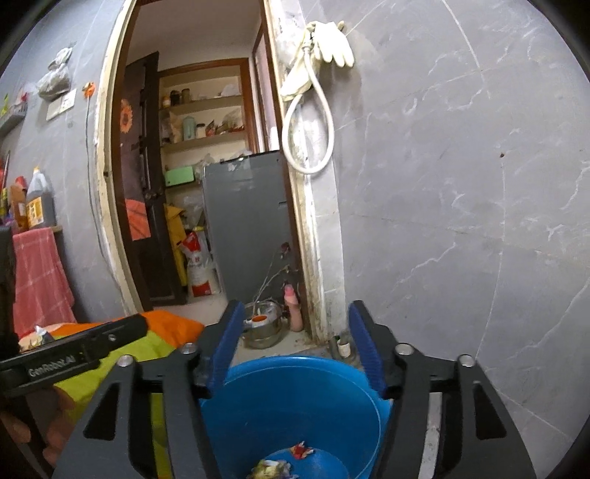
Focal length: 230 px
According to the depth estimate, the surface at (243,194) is 107.7 cm from the camera.
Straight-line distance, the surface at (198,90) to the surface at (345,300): 216.2 cm.
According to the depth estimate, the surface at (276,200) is 113.4 cm from the camera.
